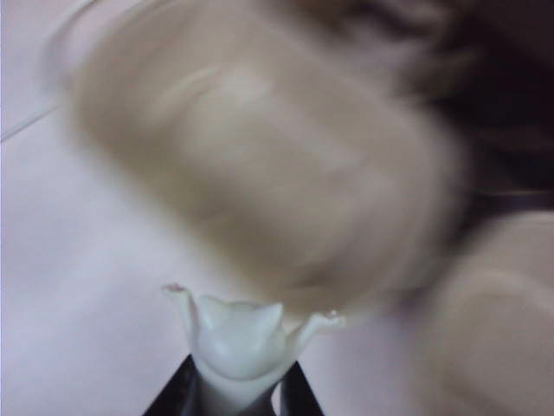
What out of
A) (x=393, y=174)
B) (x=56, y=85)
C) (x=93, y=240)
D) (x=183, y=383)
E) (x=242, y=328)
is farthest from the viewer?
(x=56, y=85)

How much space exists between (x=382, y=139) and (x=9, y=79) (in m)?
0.229

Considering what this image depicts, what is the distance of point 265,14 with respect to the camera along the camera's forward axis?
19.4 cm

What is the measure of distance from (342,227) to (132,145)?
5.06 inches

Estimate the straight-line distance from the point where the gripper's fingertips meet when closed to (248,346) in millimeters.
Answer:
5

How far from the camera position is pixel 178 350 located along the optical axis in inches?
7.81

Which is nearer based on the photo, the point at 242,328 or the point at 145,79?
the point at 242,328

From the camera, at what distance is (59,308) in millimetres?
205

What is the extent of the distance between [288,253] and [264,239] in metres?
0.015

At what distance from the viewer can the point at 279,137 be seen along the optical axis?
22.8 centimetres

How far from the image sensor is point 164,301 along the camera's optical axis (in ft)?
0.674

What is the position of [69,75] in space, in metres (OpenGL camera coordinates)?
(-0.131, 0.081, -0.244)

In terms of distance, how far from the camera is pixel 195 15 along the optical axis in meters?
0.210

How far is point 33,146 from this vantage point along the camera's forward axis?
23.1 cm

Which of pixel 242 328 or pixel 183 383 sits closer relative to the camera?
pixel 183 383

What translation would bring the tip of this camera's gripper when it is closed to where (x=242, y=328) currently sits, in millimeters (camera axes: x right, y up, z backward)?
(-1, 5, -7)

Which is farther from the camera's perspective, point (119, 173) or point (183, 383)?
point (119, 173)

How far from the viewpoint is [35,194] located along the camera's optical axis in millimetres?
223

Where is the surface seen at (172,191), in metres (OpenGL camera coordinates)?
(-0.061, 0.009, -0.220)

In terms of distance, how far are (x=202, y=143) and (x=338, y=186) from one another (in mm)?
83

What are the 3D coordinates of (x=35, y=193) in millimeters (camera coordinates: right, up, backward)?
(-139, 7, -223)

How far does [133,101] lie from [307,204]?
0.379 feet

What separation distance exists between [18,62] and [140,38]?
0.320 ft

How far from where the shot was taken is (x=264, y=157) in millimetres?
225

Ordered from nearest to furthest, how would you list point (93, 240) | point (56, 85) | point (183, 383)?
point (183, 383) → point (93, 240) → point (56, 85)

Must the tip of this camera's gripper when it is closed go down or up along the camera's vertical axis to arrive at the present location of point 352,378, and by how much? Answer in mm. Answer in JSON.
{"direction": "down", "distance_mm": 47}

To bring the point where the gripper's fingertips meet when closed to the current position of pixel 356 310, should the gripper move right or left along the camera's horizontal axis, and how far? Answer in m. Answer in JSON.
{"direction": "right", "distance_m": 0.047}
